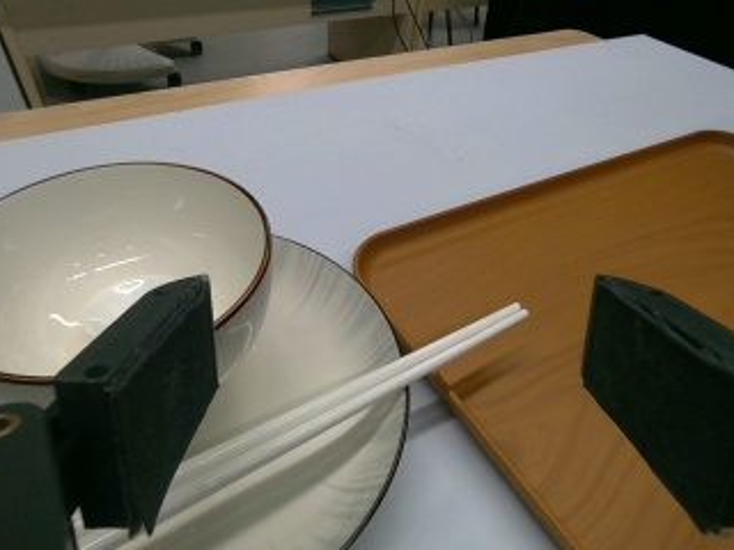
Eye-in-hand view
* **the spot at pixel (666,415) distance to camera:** 3.1 inches.
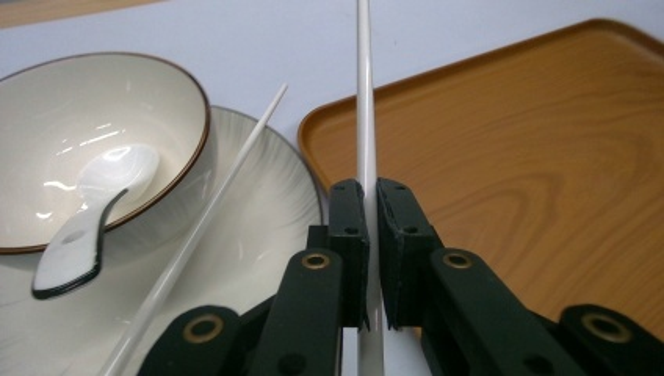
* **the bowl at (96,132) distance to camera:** 7.3 inches.
